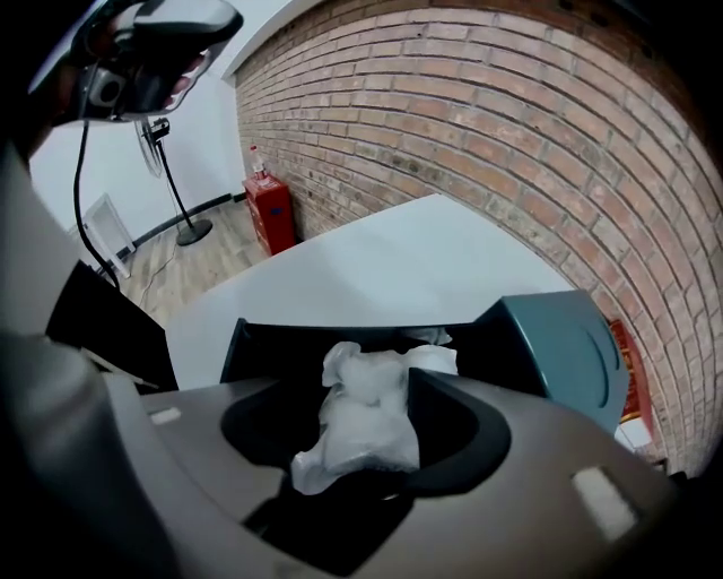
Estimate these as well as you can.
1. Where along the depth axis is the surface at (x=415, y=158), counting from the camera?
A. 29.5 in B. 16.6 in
B.
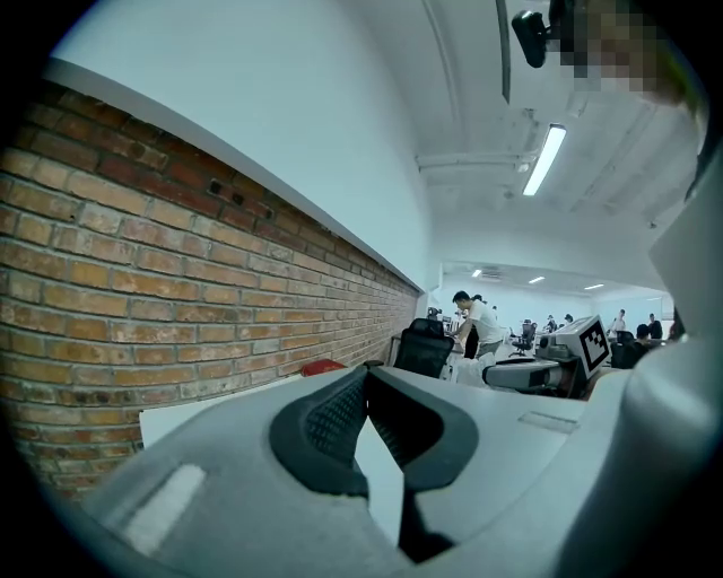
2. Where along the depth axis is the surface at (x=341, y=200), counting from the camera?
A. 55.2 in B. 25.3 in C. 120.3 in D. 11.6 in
B.
